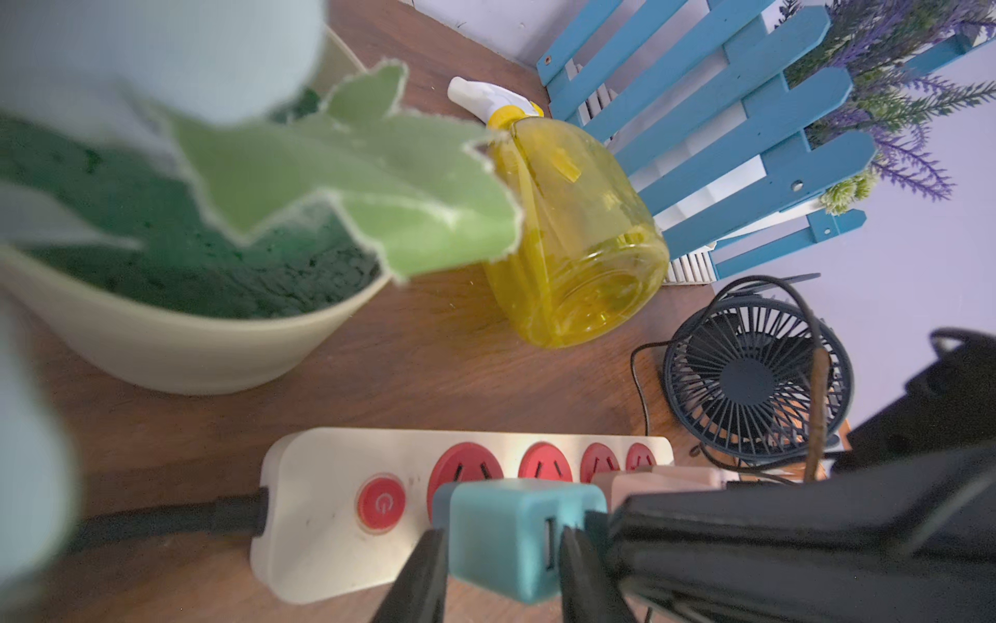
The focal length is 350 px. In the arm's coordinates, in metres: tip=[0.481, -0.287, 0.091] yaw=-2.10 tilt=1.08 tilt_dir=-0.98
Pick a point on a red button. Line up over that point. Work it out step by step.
Red button: pixel (382, 504)
Going straight down, the gripper lands at: (450, 526)
Offset right in the picture ≈ -0.014 m
Offset up in the picture ≈ 0.007 m
Picture right, in the arm's axes = (cos(yaw), sin(yaw)) = (cos(-2.10), sin(-2.10)) = (-0.505, -0.863)
Picture up, in the arm's axes = (-sin(yaw), cos(yaw)) = (0.863, -0.505)
Move = offset right * picture right + offset up * picture up = -0.014 * (-0.505, -0.863) + 0.007 * (0.863, -0.505) = (0.013, 0.009) m
New position = tip + move = (0.481, -0.287) + (0.013, 0.009) = (0.494, -0.278) m
Distance to move = sqrt(0.013^2 + 0.009^2) = 0.016 m
Lined up before moving (within 0.02 m)? 0.016 < 0.02, so yes
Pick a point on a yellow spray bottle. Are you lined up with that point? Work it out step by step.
Yellow spray bottle: pixel (582, 258)
Going straight down, the gripper lands at: (450, 526)
Offset right in the picture ≈ 0.054 m
Offset up in the picture ≈ 0.109 m
Picture right, in the arm's axes = (cos(yaw), sin(yaw)) = (cos(-2.10), sin(-2.10)) = (-0.505, -0.863)
Picture up, in the arm's axes = (-sin(yaw), cos(yaw)) = (0.863, -0.505)
Move = offset right * picture right + offset up * picture up = 0.054 * (-0.505, -0.863) + 0.109 * (0.863, -0.505) = (0.067, -0.102) m
New position = tip + move = (0.481, -0.287) + (0.067, -0.102) = (0.548, -0.389) m
Distance to move = sqrt(0.067^2 + (-0.102)^2) = 0.122 m
Lined up (within 0.02 m)? 0.122 >= 0.02, so no
